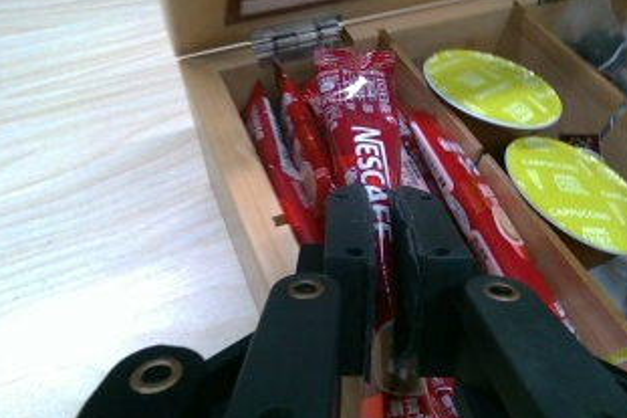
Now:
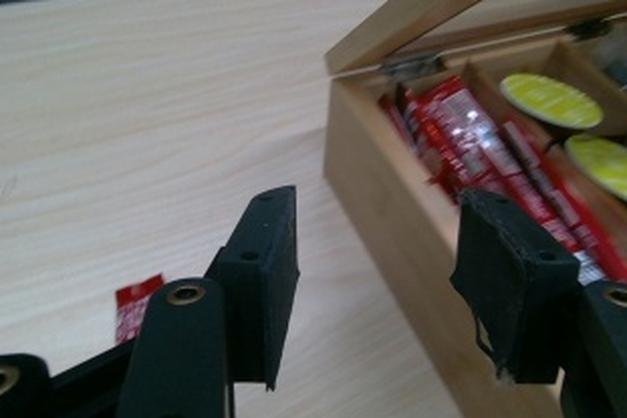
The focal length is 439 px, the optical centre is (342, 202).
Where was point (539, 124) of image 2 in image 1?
[467, 124]
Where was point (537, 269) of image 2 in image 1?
on the gripper
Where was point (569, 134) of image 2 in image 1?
[511, 138]
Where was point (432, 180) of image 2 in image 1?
[283, 218]
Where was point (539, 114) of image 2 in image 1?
[470, 108]
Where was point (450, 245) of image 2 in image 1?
hidden
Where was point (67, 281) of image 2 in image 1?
out of view
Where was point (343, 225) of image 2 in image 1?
[225, 253]
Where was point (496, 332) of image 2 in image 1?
on the gripper
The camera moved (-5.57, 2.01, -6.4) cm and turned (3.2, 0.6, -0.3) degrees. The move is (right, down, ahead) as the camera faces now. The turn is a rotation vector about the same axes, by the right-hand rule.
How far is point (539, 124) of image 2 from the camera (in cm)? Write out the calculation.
In image 1: (467, 124)
Lens distortion: small
Corrected for the turn = (467, 124) rotated by (-3.2, -0.6, 0.3) degrees = (461, 150)
Parallax in x = 461 - 539 = -78 px
Pixels from centre = 461 - 342 = 119 px
Depth = (focal length · move right - pixels from centre · move ahead) / parallax = (439 · (-5.57) - 119 · (-6.4)) / (-78) = (-2445.23 - (-761.6)) / (-78) = -1683.63 / (-78) = 21.6 cm
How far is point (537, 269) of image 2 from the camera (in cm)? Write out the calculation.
In image 1: it moves with the camera, so can't triangulate
Depth ≈ 7.2 cm
